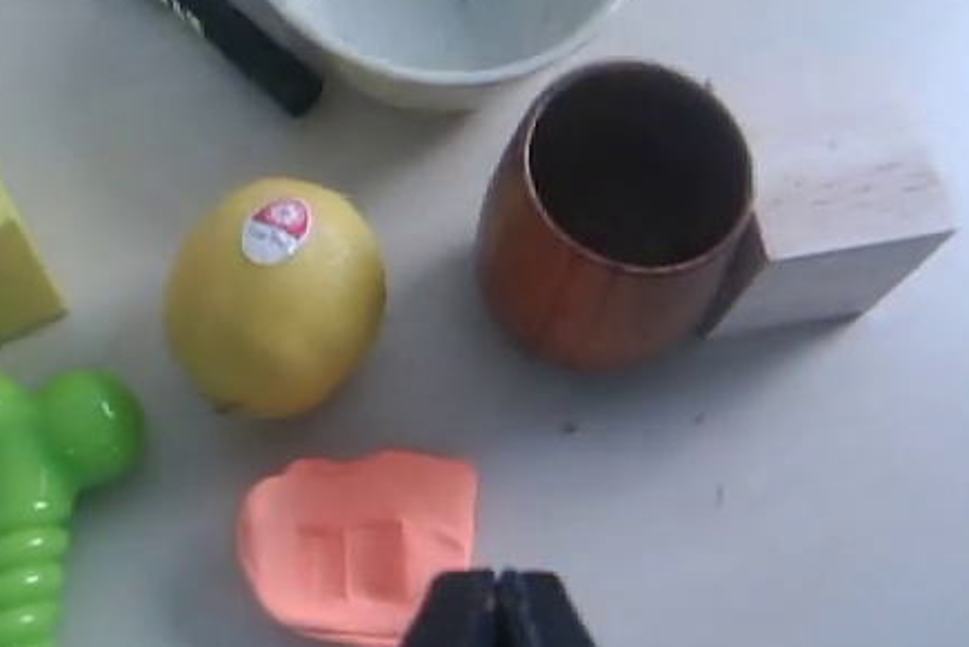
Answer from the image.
<question>Any idea how wide the clay is?</question>
<answer>I'd put it at 6.6 centimetres.</answer>
